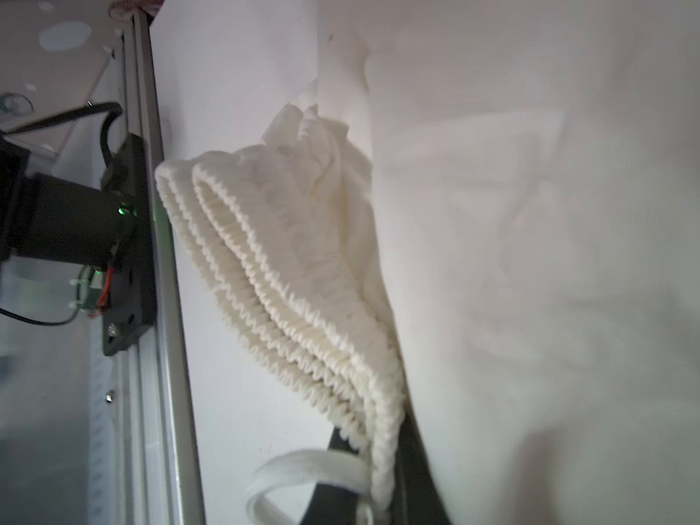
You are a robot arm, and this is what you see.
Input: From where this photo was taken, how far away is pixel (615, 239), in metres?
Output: 0.076
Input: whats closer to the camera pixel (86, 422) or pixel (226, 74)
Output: pixel (226, 74)
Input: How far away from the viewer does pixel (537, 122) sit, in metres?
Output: 0.089
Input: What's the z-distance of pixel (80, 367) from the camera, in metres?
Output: 0.301
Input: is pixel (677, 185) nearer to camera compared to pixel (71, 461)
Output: Yes
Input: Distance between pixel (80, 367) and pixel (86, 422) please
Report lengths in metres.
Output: 0.053
